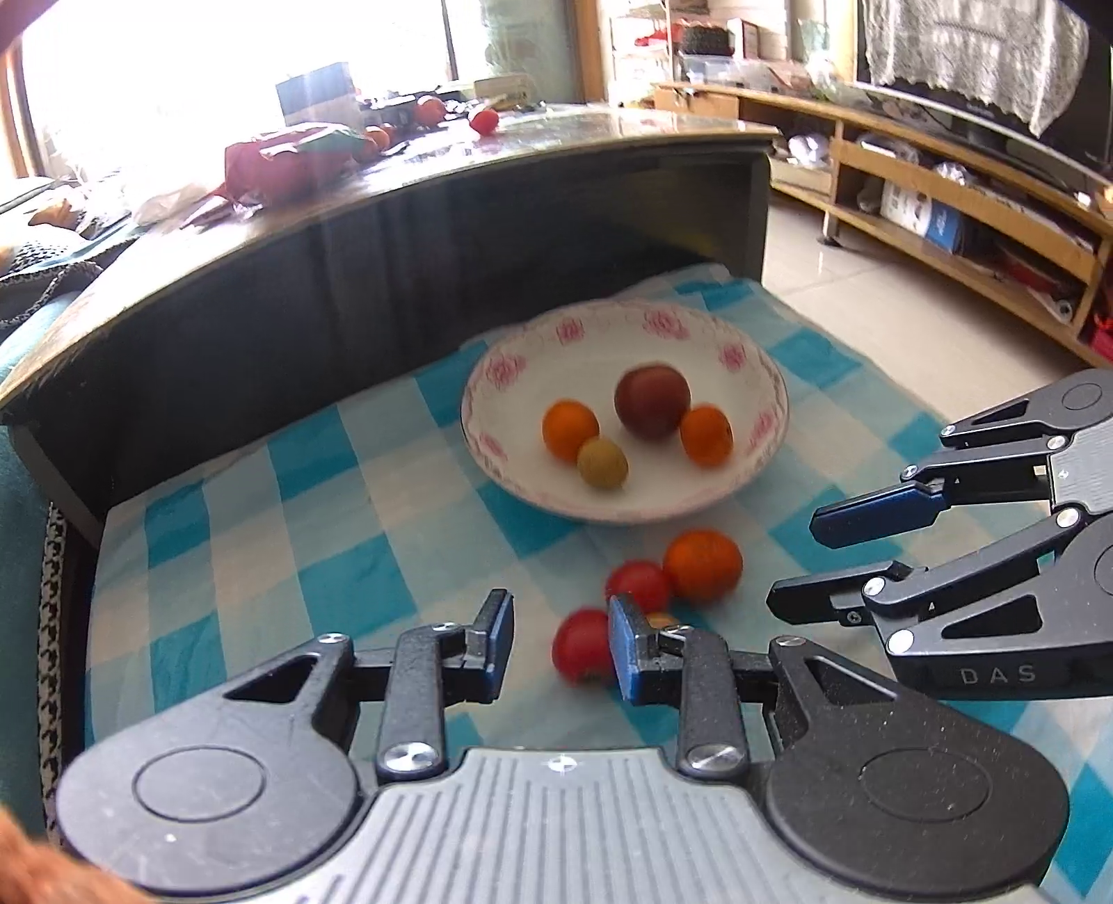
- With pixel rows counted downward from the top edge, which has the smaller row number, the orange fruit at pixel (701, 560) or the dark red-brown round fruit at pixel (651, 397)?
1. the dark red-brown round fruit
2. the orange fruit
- 1. the dark red-brown round fruit
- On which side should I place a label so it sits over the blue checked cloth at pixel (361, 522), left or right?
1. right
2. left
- 2. left
